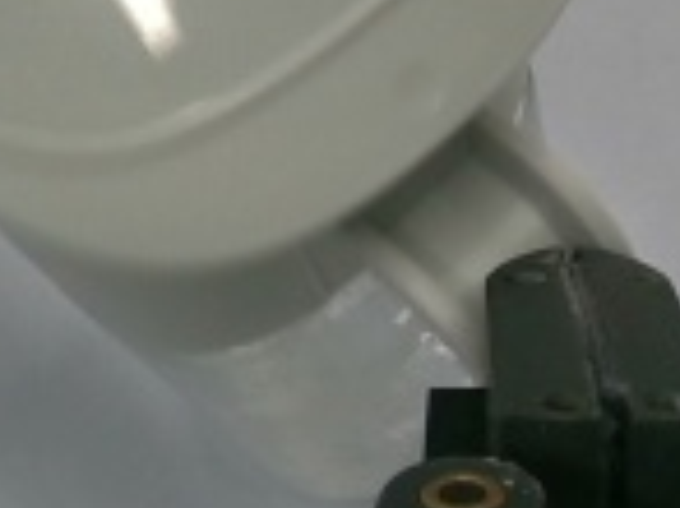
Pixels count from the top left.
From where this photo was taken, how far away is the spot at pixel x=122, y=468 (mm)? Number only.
208

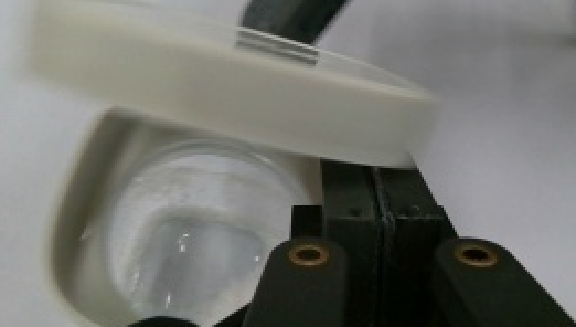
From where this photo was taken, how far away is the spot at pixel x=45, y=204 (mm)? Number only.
218

